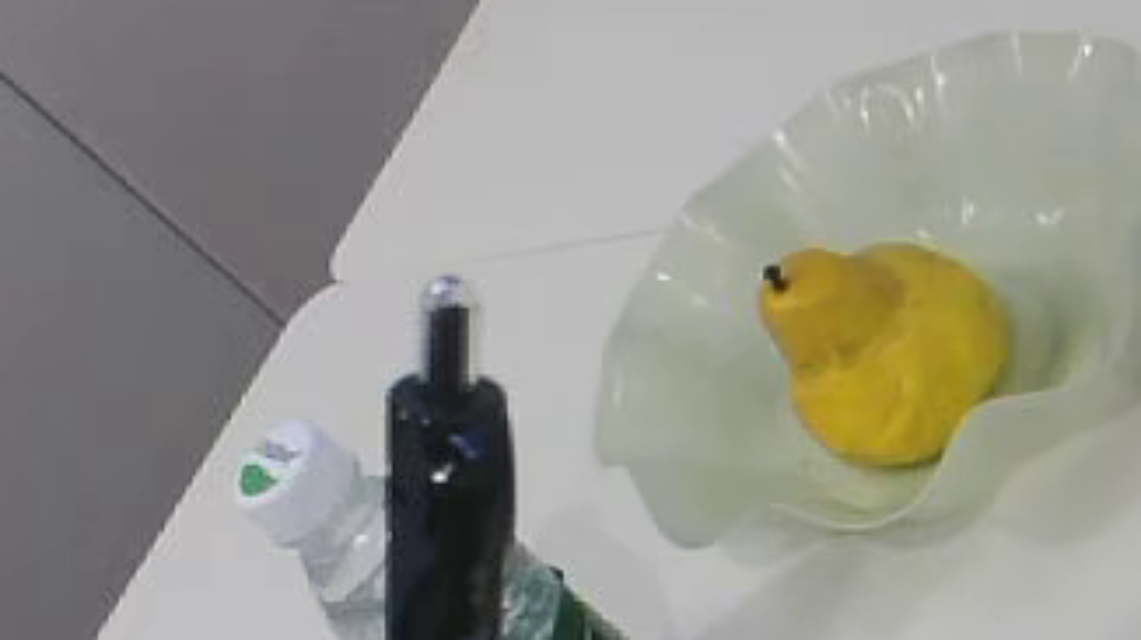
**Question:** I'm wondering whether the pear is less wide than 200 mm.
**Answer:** yes

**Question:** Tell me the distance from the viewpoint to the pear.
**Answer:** Around 545 mm.

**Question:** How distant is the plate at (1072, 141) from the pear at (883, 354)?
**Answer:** It's about 115 mm.

